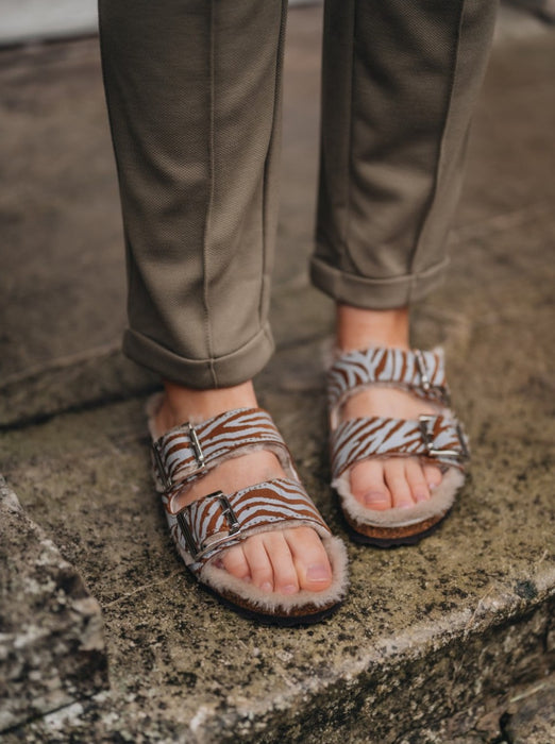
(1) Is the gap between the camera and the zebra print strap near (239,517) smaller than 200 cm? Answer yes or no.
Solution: Yes.
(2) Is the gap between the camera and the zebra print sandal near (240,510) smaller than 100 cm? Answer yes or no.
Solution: Yes.
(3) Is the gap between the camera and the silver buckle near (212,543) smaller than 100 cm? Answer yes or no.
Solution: Yes.
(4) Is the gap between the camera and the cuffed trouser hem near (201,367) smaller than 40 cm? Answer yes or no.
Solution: No.
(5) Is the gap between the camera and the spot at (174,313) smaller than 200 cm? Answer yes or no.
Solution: Yes.
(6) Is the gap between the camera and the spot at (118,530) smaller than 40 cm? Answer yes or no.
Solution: No.
